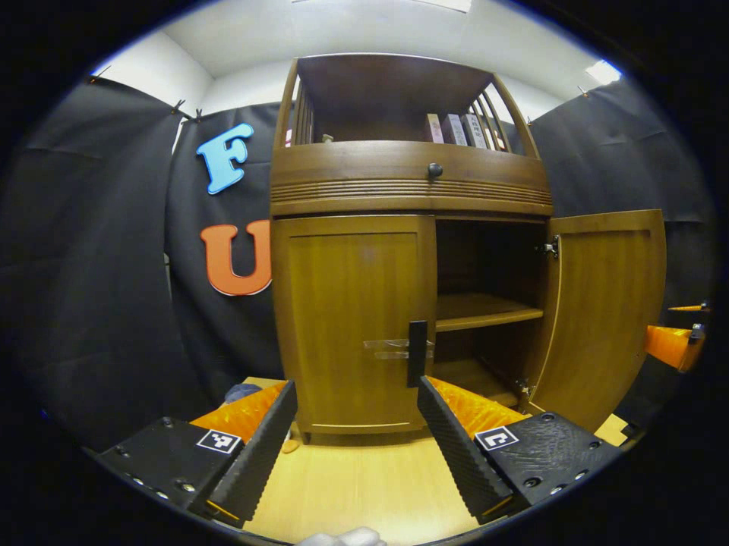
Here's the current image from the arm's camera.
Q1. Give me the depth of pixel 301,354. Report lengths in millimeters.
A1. 391 millimeters.

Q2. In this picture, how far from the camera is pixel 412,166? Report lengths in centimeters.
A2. 36.2 centimeters.

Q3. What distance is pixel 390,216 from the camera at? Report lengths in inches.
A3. 14.4 inches.

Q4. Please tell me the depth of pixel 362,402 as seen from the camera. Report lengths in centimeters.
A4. 40.2 centimeters.

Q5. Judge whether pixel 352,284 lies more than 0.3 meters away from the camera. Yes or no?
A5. Yes.

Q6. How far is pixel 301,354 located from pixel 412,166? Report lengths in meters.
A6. 0.409 meters.

